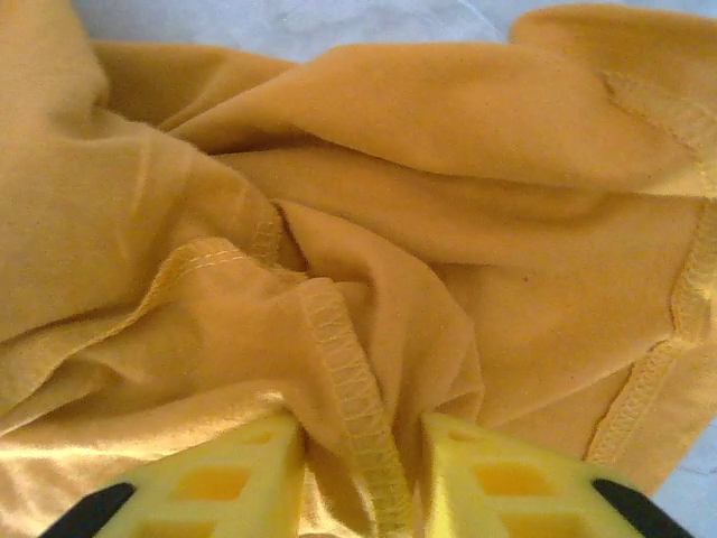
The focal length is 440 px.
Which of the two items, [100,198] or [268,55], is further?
[268,55]

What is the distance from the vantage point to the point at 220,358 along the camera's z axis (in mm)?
97

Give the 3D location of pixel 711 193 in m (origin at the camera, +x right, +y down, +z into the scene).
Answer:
(0.093, -0.020, 0.113)

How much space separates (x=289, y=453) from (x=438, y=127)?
0.261 ft

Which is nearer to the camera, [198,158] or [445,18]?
[198,158]

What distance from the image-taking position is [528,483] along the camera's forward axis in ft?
0.220

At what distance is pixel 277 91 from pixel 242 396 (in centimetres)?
7.2

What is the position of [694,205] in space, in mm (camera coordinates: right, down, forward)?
(91, -17, 117)

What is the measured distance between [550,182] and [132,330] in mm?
107

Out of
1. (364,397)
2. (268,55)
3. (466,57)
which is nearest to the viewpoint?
(364,397)

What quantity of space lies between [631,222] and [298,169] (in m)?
0.090

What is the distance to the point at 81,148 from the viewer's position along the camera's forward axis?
0.304ft

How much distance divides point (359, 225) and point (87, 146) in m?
0.063

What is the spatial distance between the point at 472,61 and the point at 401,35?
0.031 metres

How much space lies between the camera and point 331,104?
4.17 inches

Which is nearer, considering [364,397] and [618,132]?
[364,397]

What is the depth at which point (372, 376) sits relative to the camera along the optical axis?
86 millimetres

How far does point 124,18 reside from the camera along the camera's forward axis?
138 mm

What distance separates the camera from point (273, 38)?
0.131m

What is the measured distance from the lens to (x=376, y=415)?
3.28 inches

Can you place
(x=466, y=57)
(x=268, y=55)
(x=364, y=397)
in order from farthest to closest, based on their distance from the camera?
(x=268, y=55) → (x=466, y=57) → (x=364, y=397)

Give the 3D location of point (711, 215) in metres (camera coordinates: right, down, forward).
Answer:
(0.095, -0.015, 0.116)

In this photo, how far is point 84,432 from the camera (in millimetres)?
101
